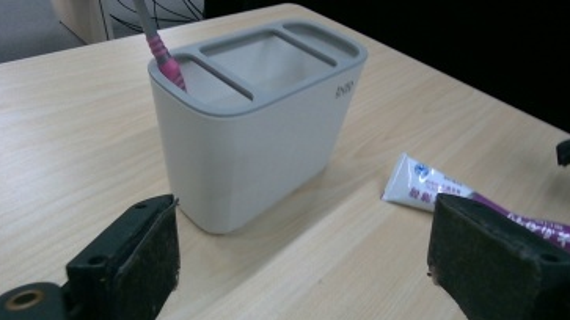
Edge to edge, how wide is the grey holder near x=259, y=118 (cm)? Digits only.
Answer:
13.9
What distance separates the pink toothbrush near x=157, y=47 from the grey holder near x=259, y=118 (cm)? Digits only.
Answer:
6.8
what is distance of the pink toothbrush near x=157, y=47 to the camera
(Unit: cm) Digits only.
Answer:
18.6
Camera distance of the grey holder near x=259, y=118 (cm)? Digits only.
Answer:
18.7
